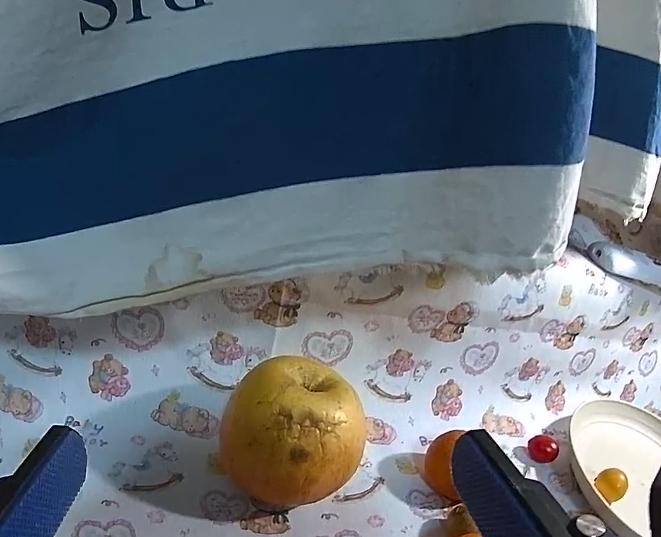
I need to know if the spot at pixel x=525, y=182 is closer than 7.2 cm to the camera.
no
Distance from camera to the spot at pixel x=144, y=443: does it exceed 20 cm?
yes
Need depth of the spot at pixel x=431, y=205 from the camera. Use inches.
8.0 in
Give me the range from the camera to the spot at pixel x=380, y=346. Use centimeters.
31.8 cm
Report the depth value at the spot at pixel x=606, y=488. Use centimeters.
25.9 cm
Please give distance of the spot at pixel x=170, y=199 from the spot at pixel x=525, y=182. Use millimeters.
161 mm
